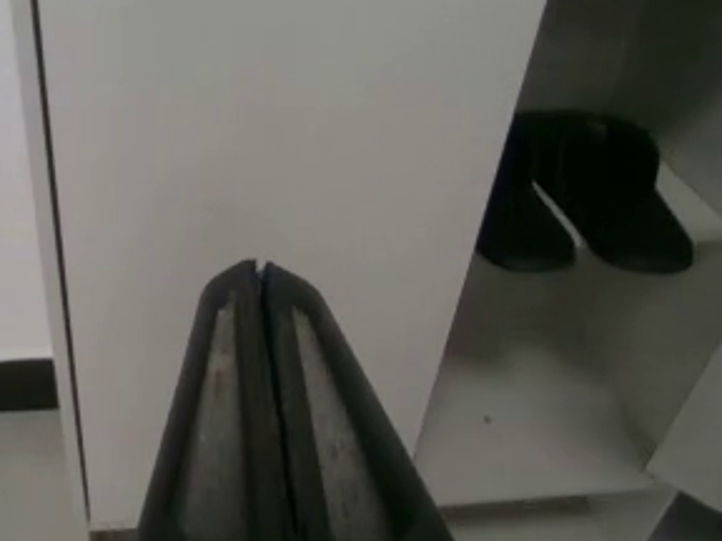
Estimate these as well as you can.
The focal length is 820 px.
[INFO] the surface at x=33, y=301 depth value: 0.73 meters
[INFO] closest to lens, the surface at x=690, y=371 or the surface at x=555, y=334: the surface at x=690, y=371
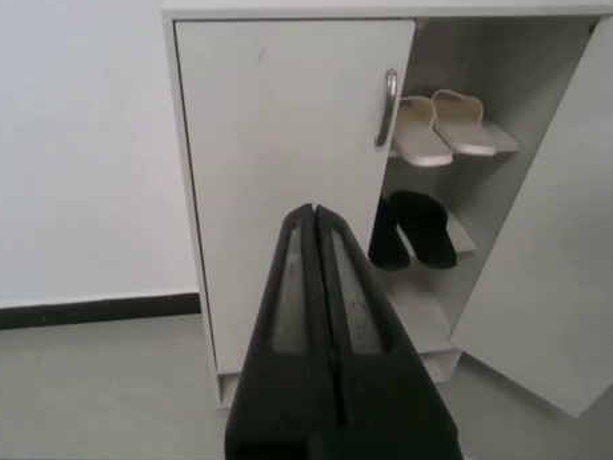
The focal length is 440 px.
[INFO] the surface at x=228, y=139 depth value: 0.46 meters
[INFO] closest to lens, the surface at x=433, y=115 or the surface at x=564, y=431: the surface at x=433, y=115
